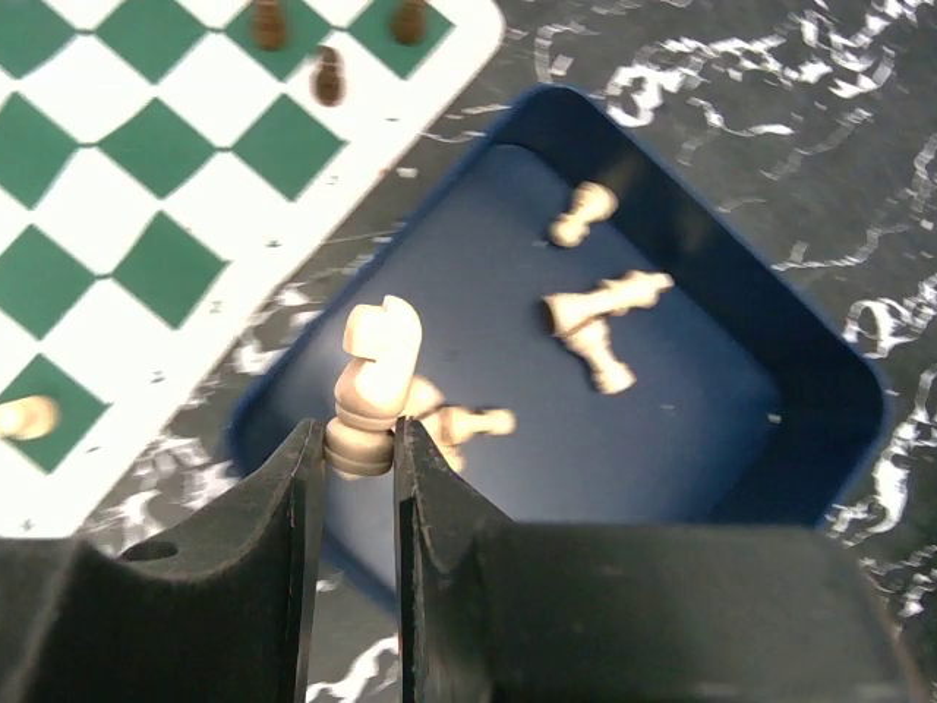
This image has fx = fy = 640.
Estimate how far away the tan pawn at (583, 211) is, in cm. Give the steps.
Real size ≈ 3.1 cm
Edges: (553, 242), (606, 189)
Size in the image = √((606 − 553)² + (242 − 189)²) = 75 px
Depth = focal length × real size / size in the image = 640 × 3.1 / 75 = 26.5 cm
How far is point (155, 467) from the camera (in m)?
0.252
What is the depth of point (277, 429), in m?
0.258
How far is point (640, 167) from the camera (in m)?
0.237
